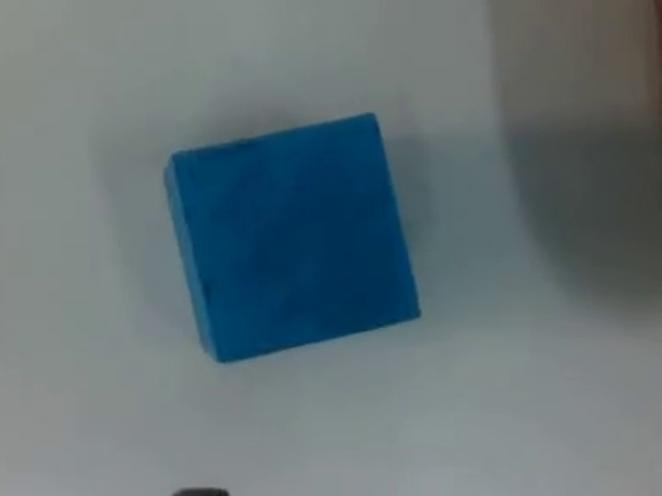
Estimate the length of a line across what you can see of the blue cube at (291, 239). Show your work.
Actual size ≈ 4.7 cm
Opposite edges: (268, 135), (314, 342)
Size in pixels = √((314 − 268)² + (342 − 135)²) = 212 px
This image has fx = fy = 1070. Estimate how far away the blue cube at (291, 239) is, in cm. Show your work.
Depth = focal length × actual size ÷ size in pixels = 1070 × 4.7 ÷ 212 = 23.7 cm
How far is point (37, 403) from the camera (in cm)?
27.9
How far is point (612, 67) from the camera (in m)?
0.30
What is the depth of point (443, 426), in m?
0.29
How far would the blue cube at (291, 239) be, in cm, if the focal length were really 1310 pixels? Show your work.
Depth = focal length × actual size ÷ size in pixels = 1310 × 4.7 ÷ 212 = 29.0 cm
